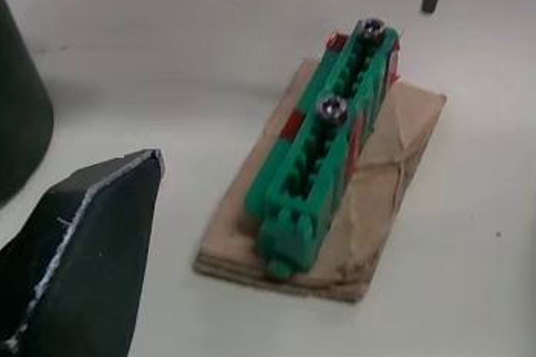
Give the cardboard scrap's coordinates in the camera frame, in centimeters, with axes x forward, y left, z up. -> (9.3, -0.4, -2.2)
